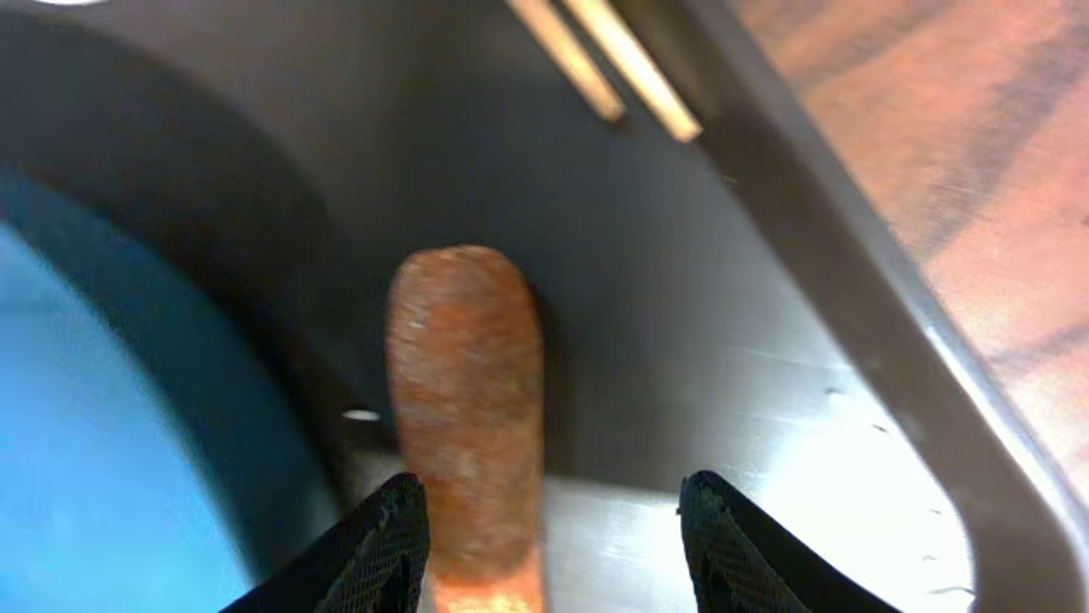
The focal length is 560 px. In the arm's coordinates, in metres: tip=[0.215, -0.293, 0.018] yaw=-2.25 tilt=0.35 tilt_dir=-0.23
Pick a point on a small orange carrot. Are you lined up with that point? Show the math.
Small orange carrot: pixel (465, 392)
Spot straight below the gripper: (561, 449)
Offset right in the image ≈ -0.013 m
Offset up in the image ≈ 0.019 m
Image right, in the arm's axes = (cos(yaw), sin(yaw)) = (cos(-2.25), sin(-2.25)) = (-0.628, -0.778)
Image up, in the arm's axes = (-sin(yaw), cos(yaw)) = (0.778, -0.628)
Move = offset right · image right + offset up · image up = -0.013 · (-0.628, -0.778) + 0.019 · (0.778, -0.628) = (0.023, -0.002) m
New position = tip + move = (0.215, -0.293) + (0.023, -0.002) = (0.238, -0.295) m
Distance to move = √(0.023² + (-0.002)²) = 0.023 m
Lined up (within 0.02 m)? 0.023 ≥ 0.02, so no
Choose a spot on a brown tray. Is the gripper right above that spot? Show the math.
Brown tray: pixel (732, 343)
Spot straight below the gripper: (561, 449)
Offset right in the image ≈ 0.034 m
Offset up in the image ≈ 0.025 m
Image right, in the arm's axes = (cos(yaw), sin(yaw)) = (cos(-2.25), sin(-2.25)) = (-0.628, -0.778)
Image up, in the arm's axes = (-sin(yaw), cos(yaw)) = (0.778, -0.628)
Move = offset right · image right + offset up · image up = 0.034 · (-0.628, -0.778) + 0.025 · (0.778, -0.628) = (-0.002, -0.042) m
New position = tip + move = (0.215, -0.293) + (-0.002, -0.042) = (0.213, -0.335) m
Distance to move = √((-0.002)² + (-0.042)²) = 0.042 m
Lined up (within 0.02 m)? 0.042 ≥ 0.02, so no
